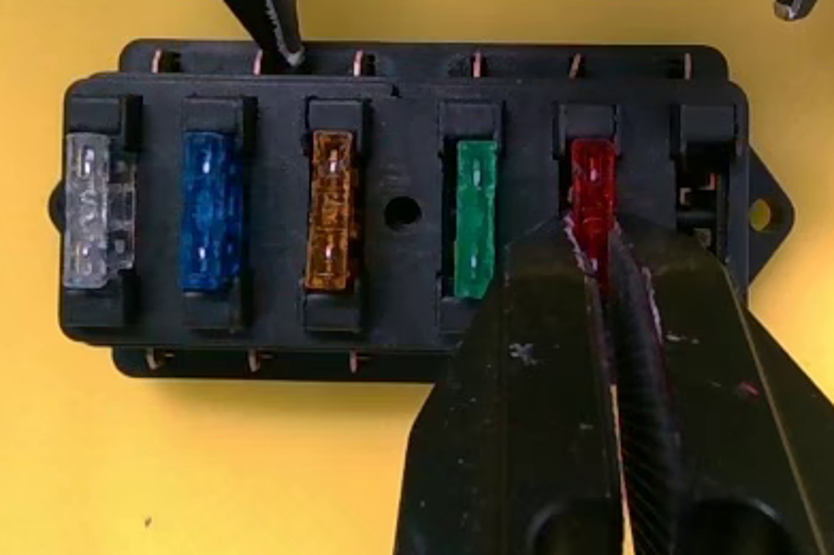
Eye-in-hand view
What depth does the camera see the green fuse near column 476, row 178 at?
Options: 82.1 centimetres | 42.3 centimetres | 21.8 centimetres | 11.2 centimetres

11.2 centimetres

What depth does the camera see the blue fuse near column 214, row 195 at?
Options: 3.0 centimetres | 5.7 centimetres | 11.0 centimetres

11.0 centimetres

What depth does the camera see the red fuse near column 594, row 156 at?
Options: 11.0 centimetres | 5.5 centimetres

11.0 centimetres

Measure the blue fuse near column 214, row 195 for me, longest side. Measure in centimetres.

2.1 centimetres

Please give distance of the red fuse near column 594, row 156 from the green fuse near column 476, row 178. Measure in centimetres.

1.6 centimetres

